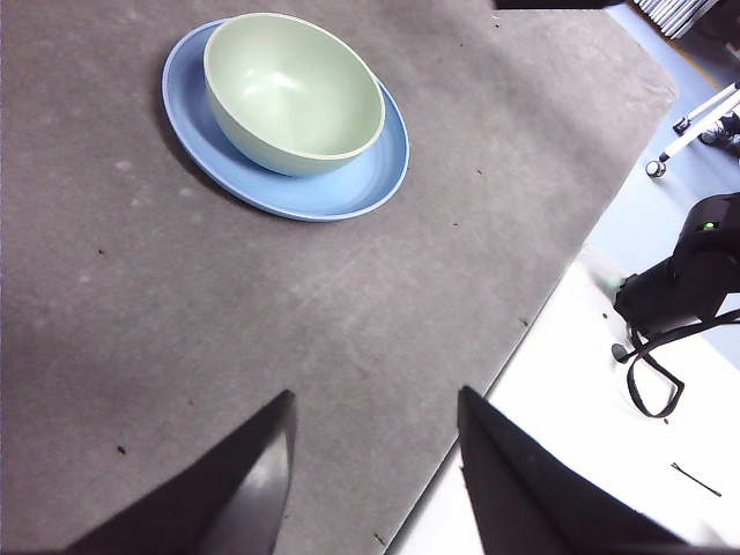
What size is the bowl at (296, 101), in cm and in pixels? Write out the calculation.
Actual size ≈ 13.5 cm
Opposite edges: (220, 25), (353, 157)
Size in the image = √((353 − 220)² + (157 − 25)²) = 187 px
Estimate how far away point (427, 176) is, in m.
0.492
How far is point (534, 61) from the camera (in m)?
0.672
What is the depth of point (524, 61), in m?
0.660
